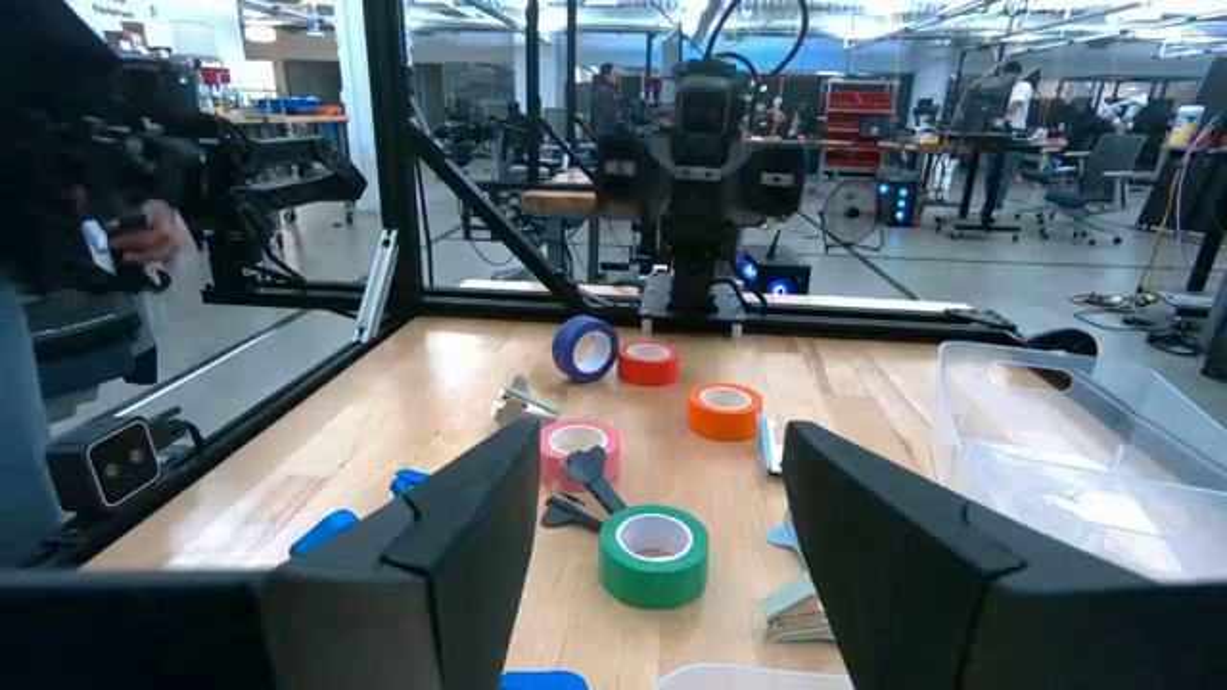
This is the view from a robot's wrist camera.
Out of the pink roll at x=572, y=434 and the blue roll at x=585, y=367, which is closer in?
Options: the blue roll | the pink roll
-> the pink roll
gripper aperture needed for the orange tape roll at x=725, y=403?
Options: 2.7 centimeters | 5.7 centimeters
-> 5.7 centimeters
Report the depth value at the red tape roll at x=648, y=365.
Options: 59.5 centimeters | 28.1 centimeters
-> 59.5 centimeters
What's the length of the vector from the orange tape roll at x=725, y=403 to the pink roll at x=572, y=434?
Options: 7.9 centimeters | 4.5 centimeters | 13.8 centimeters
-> 13.8 centimeters
